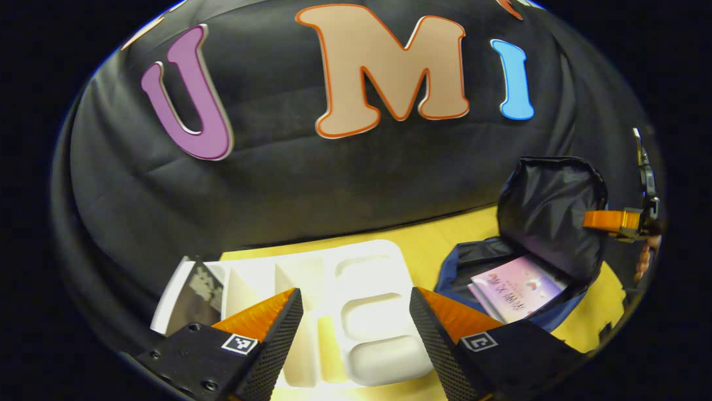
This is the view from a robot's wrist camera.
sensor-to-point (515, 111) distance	0.375 m
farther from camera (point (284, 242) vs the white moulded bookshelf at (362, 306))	Point (284, 242)
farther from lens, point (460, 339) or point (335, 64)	Point (335, 64)
